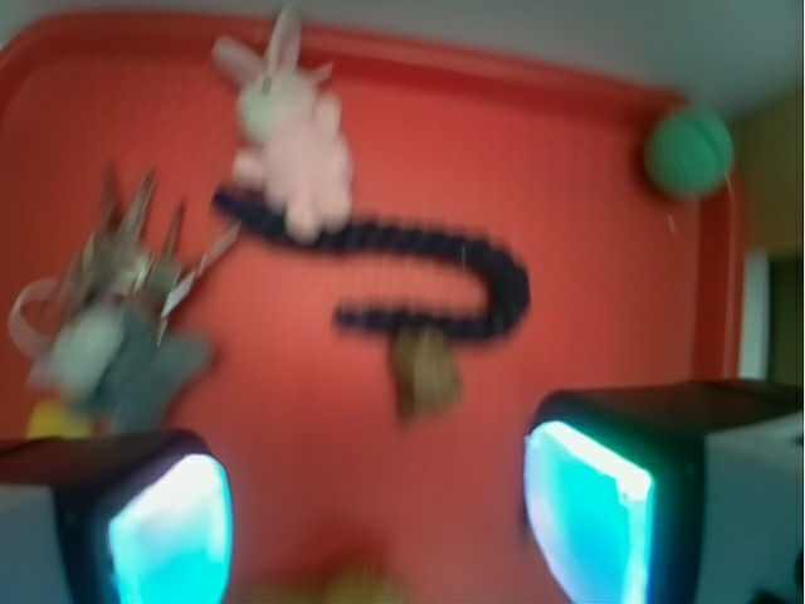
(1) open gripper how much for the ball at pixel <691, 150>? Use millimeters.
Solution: 42
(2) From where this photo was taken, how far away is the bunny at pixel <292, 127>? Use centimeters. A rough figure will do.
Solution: 17
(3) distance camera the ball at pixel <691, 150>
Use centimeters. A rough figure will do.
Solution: 18
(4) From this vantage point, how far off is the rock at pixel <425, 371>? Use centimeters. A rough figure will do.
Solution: 17
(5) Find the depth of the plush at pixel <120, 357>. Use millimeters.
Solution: 157
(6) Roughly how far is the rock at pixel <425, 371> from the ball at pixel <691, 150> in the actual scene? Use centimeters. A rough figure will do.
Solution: 16
